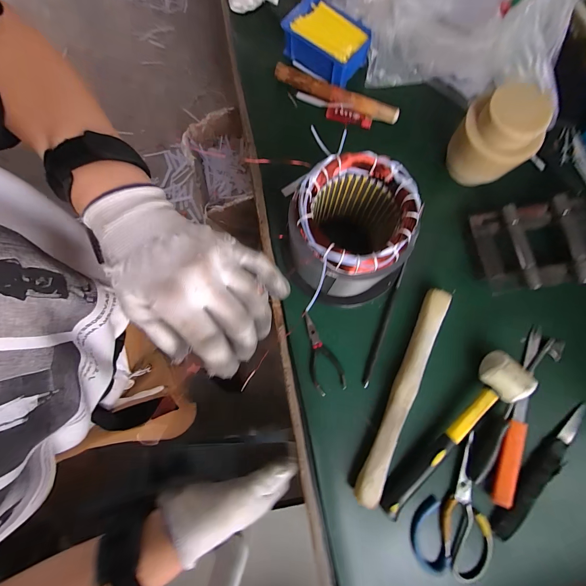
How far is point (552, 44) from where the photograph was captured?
479 mm

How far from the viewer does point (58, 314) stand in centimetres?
19.3

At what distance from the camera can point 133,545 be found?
0.255 metres

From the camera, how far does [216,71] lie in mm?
1462

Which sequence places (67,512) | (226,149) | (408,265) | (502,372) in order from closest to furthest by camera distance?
1. (67,512)
2. (502,372)
3. (408,265)
4. (226,149)

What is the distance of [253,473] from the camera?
0.966ft

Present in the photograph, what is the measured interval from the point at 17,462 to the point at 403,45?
0.779 m

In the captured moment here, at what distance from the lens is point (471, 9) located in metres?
0.523

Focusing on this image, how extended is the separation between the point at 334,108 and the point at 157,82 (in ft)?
4.917

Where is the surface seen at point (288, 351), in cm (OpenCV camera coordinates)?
(-0.7, 9.4, 47.5)

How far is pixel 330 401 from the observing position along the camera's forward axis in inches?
17.69

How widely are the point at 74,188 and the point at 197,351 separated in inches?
5.51

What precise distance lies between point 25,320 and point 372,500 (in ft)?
1.442

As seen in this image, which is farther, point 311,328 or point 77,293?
point 311,328

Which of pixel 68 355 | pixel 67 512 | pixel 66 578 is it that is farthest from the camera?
pixel 67 512

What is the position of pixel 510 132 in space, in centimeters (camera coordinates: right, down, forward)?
(30.5, -22.6, 41.3)

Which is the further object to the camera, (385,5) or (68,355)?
(385,5)

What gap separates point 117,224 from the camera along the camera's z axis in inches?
7.64

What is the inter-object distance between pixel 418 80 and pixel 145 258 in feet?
2.093

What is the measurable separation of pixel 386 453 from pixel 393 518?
0.086 m

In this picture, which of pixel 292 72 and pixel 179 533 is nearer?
pixel 179 533

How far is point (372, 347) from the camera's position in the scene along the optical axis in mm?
483

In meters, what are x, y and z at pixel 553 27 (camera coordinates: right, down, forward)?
(0.429, -0.437, 0.484)
